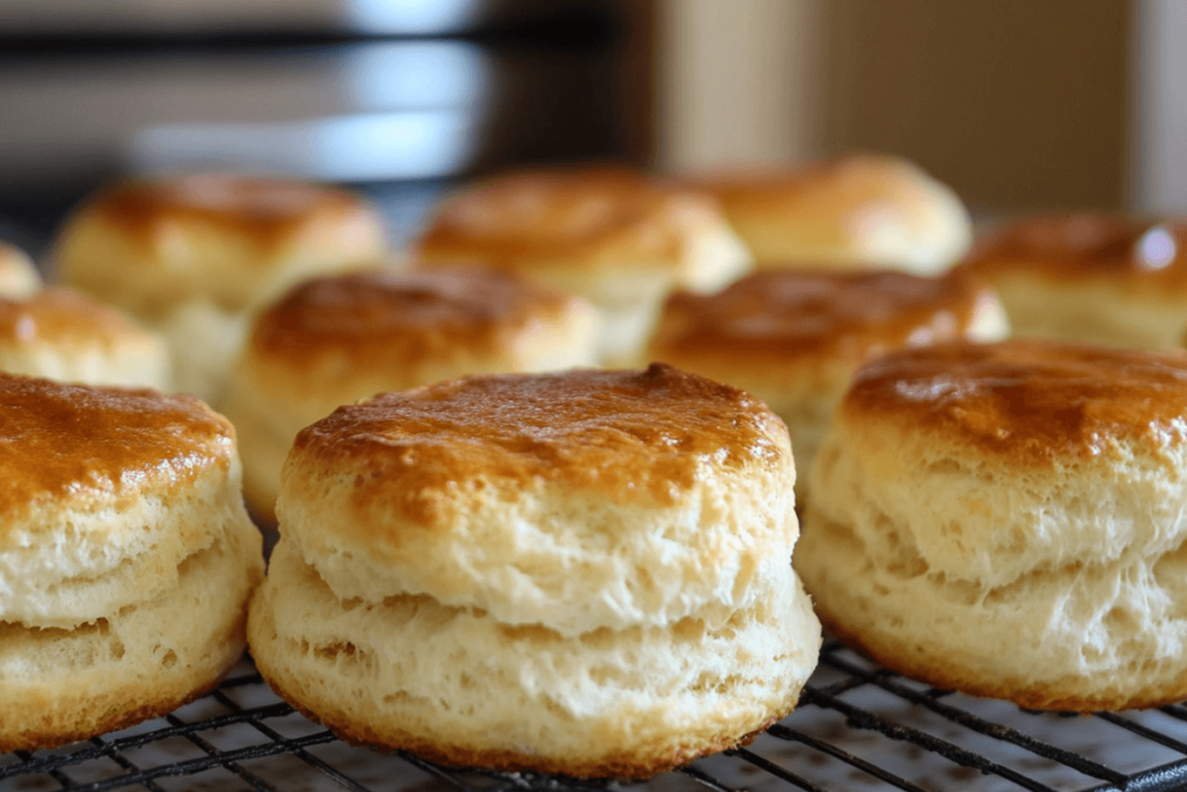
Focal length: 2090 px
How far does the baked good at 543,575 sit from the spot at pixel 751,371? (Unit: centimeters) 10 centimetres.
How far does the spot at pixel 327,393 sit from the spot at pixel 705,492? (Unit: centimeters) 11 centimetres.
From this vantage point, how far off is the spot at pixel 751,371? (Unit: centimeters) 34 centimetres.
Determine whether the baked good at 543,575 is positioned at a distance of less than 48 centimetres from the camera. (Y/N) Y.
Estimate the camera's range to the spot at pixel 464,356. (Unit: centimeters) 34 centimetres.
Estimate the depth separation of the spot at pixel 327,393 relative to the spot at pixel 705,492. (Unit: centimeters) 9 centimetres.
